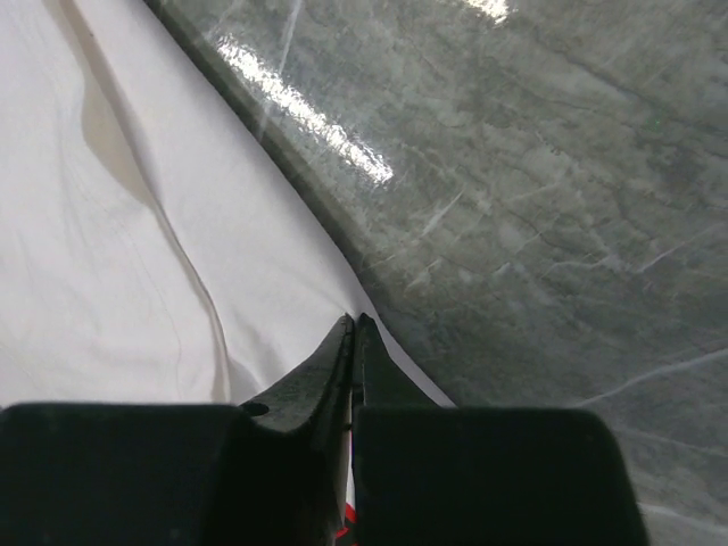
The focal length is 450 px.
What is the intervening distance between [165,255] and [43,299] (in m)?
0.105

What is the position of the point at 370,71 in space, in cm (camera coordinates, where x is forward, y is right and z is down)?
(12.5, -0.1, -5.6)

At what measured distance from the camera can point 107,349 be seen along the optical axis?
0.733 feet

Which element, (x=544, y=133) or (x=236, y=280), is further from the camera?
(x=236, y=280)

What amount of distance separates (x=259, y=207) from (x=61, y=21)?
94 millimetres

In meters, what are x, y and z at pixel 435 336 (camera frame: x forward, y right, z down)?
(0.152, 0.021, 0.022)

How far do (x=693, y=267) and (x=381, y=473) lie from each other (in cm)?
11.6

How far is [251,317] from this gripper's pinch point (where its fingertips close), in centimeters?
4.8

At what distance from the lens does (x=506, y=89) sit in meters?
0.113

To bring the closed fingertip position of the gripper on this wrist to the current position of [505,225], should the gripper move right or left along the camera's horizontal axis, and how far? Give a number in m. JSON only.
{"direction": "right", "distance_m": 0.043}

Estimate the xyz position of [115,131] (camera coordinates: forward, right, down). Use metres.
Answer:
(0.162, -0.094, -0.051)

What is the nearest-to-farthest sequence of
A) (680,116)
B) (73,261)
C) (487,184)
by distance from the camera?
(680,116)
(487,184)
(73,261)

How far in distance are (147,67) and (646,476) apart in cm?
21.1

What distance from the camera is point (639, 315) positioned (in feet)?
0.402

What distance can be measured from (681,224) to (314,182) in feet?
0.341

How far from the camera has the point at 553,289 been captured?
0.129 metres

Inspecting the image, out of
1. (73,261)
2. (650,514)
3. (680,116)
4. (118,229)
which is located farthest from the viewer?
(73,261)

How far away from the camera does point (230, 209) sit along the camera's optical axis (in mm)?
157

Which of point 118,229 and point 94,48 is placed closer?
point 94,48

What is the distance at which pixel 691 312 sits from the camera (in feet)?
0.384

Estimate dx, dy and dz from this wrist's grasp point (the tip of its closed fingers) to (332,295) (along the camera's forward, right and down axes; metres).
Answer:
(0.005, -0.008, -0.010)

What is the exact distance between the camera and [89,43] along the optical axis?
0.152 meters

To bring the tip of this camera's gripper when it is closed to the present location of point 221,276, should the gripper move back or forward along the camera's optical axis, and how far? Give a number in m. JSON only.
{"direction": "forward", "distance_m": 0.022}

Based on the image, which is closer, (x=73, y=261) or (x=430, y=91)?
(x=430, y=91)

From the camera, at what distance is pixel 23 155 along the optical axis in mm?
191

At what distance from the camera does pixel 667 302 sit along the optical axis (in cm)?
11.8
